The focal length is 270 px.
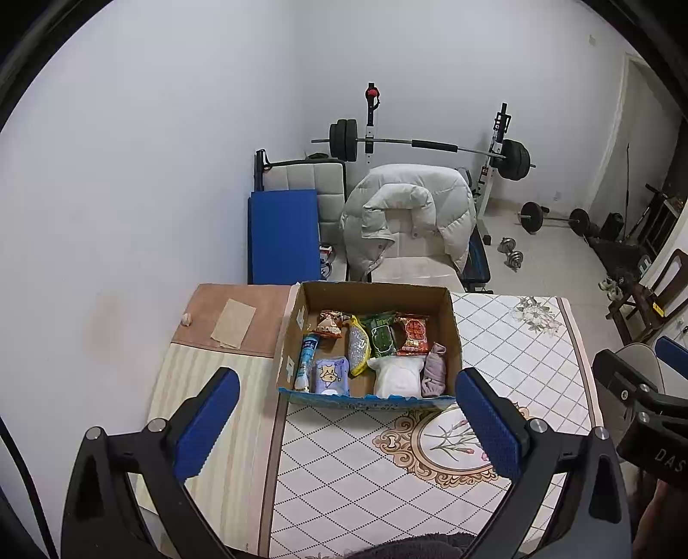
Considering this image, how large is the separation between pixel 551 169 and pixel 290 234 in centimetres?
254.3

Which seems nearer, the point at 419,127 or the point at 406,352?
the point at 406,352

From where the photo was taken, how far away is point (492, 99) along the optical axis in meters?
1.44

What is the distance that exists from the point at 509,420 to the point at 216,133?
39.32 inches

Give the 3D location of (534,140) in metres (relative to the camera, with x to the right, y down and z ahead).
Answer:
(1.695, -1.350, 1.617)

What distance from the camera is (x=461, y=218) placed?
1.03 meters

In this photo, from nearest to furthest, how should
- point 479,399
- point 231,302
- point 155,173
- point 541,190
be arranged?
point 479,399, point 155,173, point 231,302, point 541,190

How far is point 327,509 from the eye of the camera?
1.250 feet

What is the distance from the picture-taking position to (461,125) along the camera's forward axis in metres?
1.69

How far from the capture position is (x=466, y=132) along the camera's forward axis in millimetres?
1724

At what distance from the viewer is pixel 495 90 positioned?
137.1 cm

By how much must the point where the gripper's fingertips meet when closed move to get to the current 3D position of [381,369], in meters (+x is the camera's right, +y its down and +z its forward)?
(0.074, 0.123, 0.384)

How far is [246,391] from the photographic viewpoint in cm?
54.5

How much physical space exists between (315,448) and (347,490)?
0.11 m

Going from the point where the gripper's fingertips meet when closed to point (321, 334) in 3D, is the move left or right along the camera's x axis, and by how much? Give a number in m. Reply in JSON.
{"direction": "left", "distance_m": 0.053}

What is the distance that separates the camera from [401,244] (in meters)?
1.17

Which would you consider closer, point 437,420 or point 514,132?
point 437,420

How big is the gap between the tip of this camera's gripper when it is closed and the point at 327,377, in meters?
0.42

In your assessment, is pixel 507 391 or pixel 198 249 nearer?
pixel 507 391

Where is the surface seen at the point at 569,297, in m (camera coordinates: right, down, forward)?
(1.786, 0.047, 1.541)

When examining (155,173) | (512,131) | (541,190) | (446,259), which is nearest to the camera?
(155,173)

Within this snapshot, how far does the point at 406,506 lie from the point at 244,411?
399mm

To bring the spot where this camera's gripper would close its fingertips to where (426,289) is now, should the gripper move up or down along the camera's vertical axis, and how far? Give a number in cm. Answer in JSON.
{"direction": "up", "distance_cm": 3.9}

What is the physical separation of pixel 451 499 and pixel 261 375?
0.50 meters

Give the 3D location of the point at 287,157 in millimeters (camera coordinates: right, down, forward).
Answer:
(-354, -830, 1456)

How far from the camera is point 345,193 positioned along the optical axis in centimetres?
113.5

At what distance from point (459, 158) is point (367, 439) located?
2.24 m
